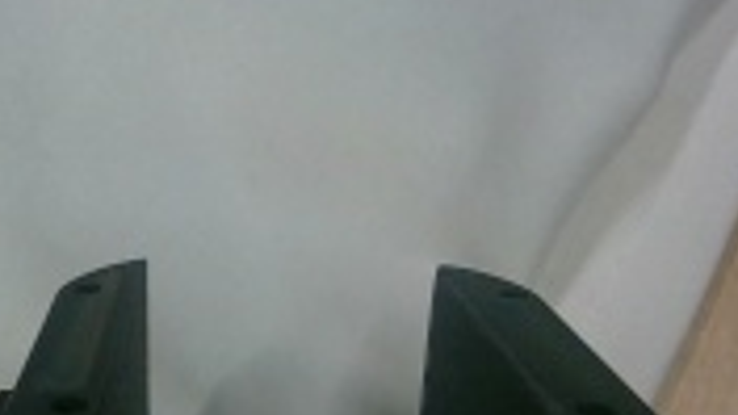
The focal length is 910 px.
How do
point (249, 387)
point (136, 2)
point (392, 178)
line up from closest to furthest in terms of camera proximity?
point (249, 387) → point (392, 178) → point (136, 2)

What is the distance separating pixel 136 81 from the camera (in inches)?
5.96

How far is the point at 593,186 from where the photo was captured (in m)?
0.147

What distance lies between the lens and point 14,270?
0.121m

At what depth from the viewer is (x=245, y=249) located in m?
0.124

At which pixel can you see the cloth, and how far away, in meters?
(299, 31), 0.161 meters

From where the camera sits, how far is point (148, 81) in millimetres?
151

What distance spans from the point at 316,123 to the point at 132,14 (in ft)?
0.144

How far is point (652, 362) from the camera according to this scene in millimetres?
138

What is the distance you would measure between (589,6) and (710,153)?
0.033m

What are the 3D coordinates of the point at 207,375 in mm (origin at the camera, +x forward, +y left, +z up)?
(109, 20, -21)

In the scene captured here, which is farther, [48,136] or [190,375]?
[48,136]

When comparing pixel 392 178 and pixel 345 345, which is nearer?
pixel 345 345

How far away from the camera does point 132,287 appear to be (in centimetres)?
9.5

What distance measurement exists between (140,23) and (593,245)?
8.5cm

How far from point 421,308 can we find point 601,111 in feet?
0.172

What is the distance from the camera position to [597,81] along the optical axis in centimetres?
15.9

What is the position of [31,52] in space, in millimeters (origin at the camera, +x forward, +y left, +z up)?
(155, 60, 28)
